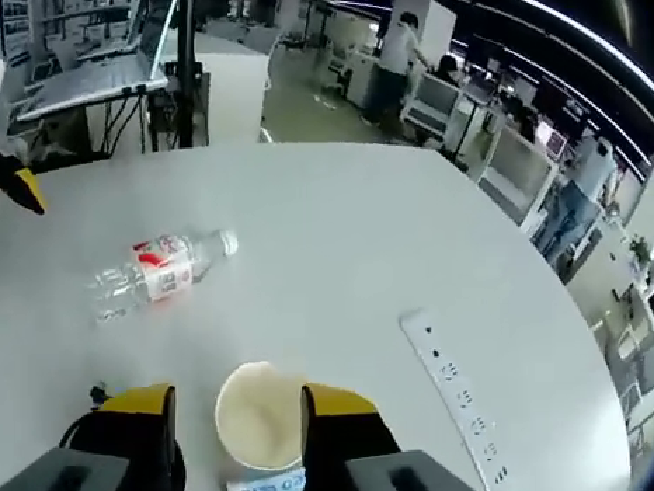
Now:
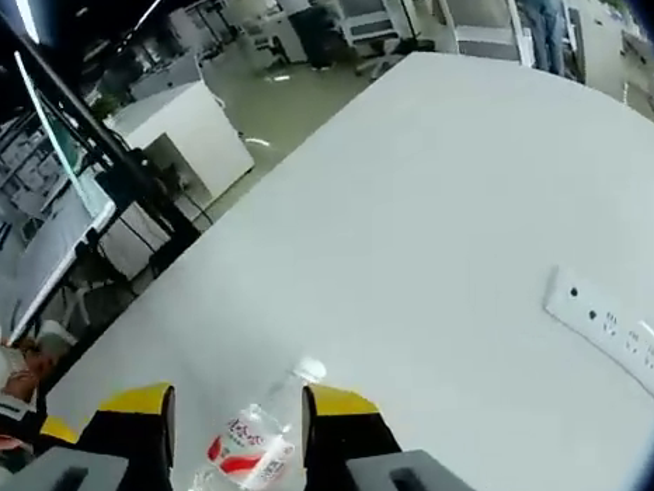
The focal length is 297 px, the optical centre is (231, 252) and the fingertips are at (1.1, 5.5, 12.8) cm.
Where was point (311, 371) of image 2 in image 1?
[229, 241]
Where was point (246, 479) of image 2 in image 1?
[149, 274]
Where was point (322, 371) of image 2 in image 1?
[235, 247]
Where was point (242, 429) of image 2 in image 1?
[168, 241]
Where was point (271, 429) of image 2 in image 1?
[187, 255]
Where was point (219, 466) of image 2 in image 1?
[138, 256]
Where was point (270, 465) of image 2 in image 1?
[170, 275]
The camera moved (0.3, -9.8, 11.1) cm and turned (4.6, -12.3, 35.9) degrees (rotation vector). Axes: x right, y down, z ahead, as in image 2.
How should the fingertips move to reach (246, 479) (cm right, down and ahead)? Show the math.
Match in image 1: (149, 274)
Lens distortion: too large to triangulate
Estimated depth: about 16.7 cm
Right of the camera: about 1.0 cm
Down from the camera: about 16.3 cm
Offset = (right, down, depth) - fingertips = (1.0, 16.3, 16.7) - (1.1, 5.5, 12.8) = (-0.1, 10.8, 3.9) cm
Between the fingers? no
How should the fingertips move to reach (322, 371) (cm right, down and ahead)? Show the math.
Match in image 1: (235, 247)
Lens distortion: too large to triangulate
Estimated depth: about 21.5 cm
Right of the camera: about 7.2 cm
Down from the camera: about 9.4 cm
Offset = (right, down, depth) - fingertips = (7.2, 9.4, 21.5) - (1.1, 5.5, 12.8) = (6.1, 3.9, 8.7) cm
Between the fingers? no
